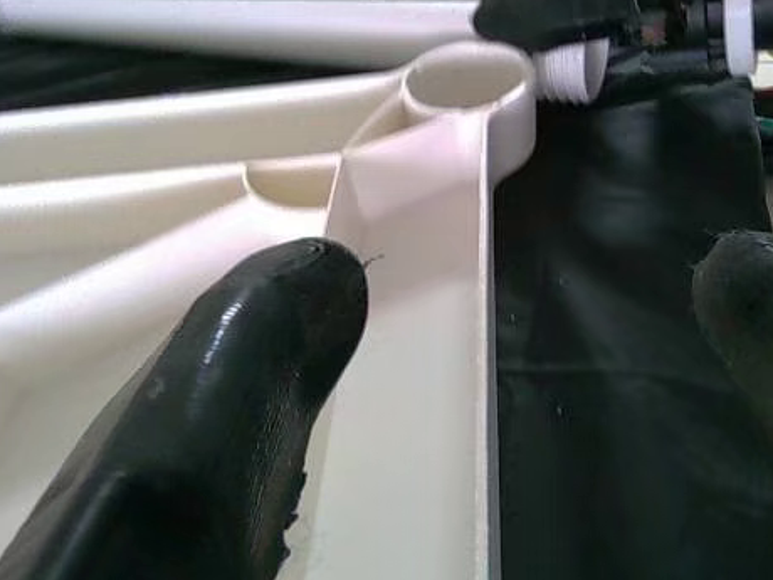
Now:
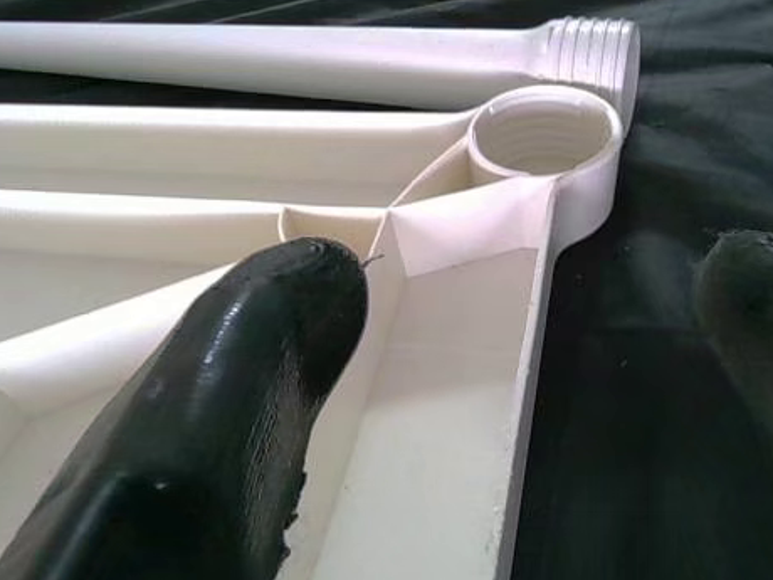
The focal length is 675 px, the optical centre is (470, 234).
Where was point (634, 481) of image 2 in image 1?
[595, 526]
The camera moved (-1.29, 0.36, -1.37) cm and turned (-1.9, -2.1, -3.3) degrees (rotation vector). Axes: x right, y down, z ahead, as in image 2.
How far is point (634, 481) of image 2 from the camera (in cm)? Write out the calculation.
Same point in image 1: (595, 526)
Lens distortion: small
Without the rotation = (595, 526) rotated by (1.9, 2.1, 3.3) degrees = (603, 509)
Parallax in x = 603 - 634 = -31 px
Pixels from centre = 603 - 470 = 133 px
Depth = (focal length * move right - pixels from centre * move ahead) / parallax = (675 * (-1.29) - 133 * (-1.37)) / (-31) = (-870.75 - (-182.21)) / (-31) = -688.54 / (-31) = 22.2 cm
